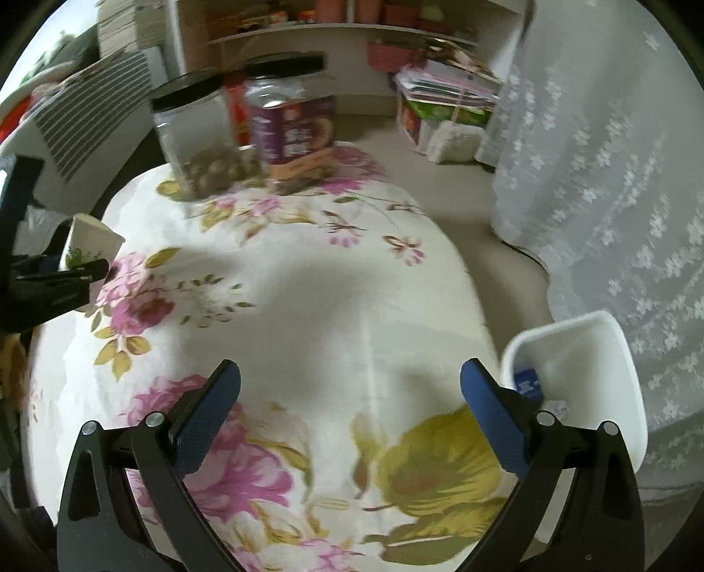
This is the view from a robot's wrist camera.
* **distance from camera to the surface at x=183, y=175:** 28 centimeters
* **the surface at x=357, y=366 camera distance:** 21 centimeters
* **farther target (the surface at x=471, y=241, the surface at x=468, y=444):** the surface at x=471, y=241
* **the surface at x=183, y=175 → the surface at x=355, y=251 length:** 25 centimeters
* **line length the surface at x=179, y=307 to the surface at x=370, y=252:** 20 centimeters
